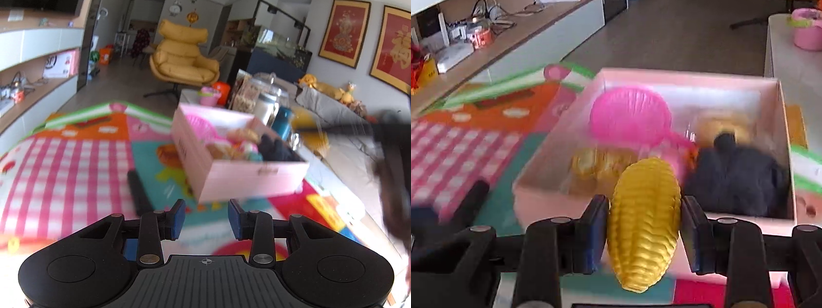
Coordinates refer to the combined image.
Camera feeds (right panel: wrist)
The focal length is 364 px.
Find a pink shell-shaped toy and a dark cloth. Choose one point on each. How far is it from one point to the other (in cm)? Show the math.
Pink shell-shaped toy: pixel (630, 113), depth ≈ 37.5 cm
Dark cloth: pixel (740, 178), depth ≈ 23.2 cm
Gap in the image plane ≈ 8.9 cm
Depth gap = 37.5 - 23.2 = 14.3 cm
Distance = sqrt(gap in the image plane^2 + depth gap^2) = sqrt(8.9^2 + 14.3^2) = 16.8 cm
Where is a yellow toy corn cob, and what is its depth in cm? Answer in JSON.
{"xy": [645, 212], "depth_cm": 12.0}
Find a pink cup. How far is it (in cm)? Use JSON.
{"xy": [810, 28], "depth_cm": 84.4}
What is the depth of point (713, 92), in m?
0.371
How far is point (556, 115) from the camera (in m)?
0.451
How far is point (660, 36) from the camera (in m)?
2.169
